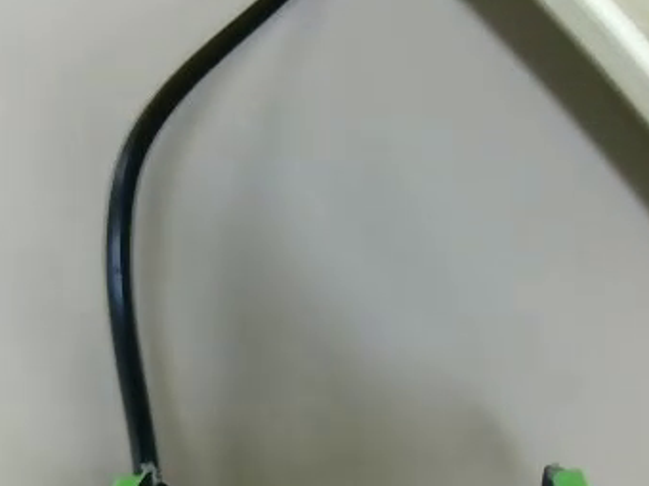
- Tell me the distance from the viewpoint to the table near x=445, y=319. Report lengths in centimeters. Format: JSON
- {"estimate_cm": 19.7}
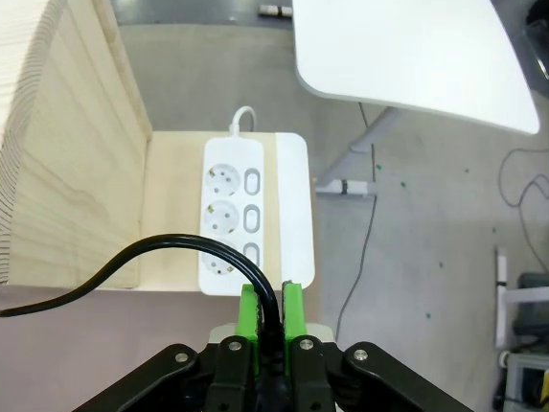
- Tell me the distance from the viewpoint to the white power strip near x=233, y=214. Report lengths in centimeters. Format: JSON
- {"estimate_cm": 37.1}
